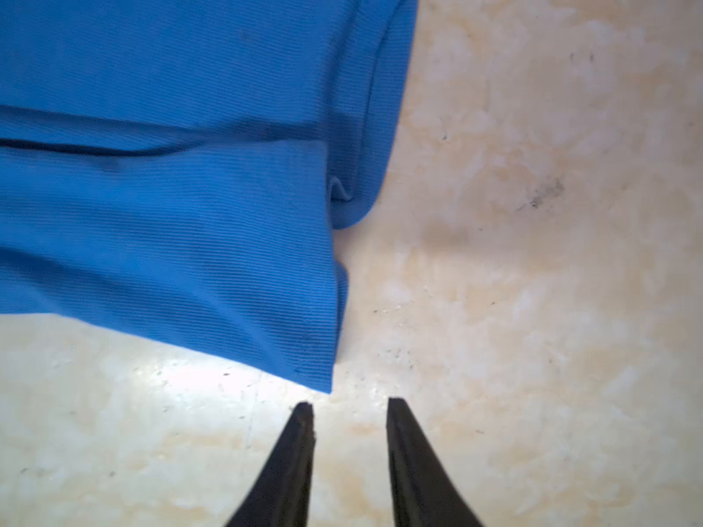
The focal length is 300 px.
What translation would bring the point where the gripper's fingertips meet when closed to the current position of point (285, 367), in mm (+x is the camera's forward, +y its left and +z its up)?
(57, 32, -1)

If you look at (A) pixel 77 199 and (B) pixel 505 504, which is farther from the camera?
(B) pixel 505 504

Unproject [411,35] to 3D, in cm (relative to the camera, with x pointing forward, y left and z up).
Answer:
(15.1, -3.1, 11.0)

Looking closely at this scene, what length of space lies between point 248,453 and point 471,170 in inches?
8.22

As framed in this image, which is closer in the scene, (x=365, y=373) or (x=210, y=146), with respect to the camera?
(x=210, y=146)

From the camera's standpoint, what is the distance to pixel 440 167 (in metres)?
0.16

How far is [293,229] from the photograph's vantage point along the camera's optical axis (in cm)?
13.2

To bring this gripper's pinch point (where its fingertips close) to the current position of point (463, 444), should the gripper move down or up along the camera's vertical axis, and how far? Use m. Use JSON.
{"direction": "down", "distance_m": 0.059}

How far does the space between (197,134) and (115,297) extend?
0.303 feet

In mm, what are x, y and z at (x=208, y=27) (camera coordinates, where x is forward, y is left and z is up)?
(141, 70, 108)

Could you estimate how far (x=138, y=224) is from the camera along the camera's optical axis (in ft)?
0.46

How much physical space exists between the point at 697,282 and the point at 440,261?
0.511 feet

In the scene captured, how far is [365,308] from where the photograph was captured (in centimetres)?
17.4

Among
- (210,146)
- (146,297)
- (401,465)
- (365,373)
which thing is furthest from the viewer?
(365,373)

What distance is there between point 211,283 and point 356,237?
7.8cm

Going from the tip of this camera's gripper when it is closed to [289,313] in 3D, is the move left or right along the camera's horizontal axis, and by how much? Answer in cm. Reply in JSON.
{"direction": "left", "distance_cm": 2.8}

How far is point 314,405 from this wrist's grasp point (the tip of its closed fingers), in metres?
0.10

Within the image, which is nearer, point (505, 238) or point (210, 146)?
point (210, 146)

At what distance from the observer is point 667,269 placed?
0.582ft

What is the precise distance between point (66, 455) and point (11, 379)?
5.4cm

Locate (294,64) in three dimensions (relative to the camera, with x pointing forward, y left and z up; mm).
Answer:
(144, 29, 92)

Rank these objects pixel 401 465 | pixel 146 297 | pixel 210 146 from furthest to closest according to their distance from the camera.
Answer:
pixel 146 297 > pixel 210 146 > pixel 401 465

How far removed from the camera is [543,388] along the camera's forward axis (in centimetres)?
18.6

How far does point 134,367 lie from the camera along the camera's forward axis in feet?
0.57

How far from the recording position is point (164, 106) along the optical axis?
143 mm

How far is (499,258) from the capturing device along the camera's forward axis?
0.17 metres

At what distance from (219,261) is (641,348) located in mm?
250
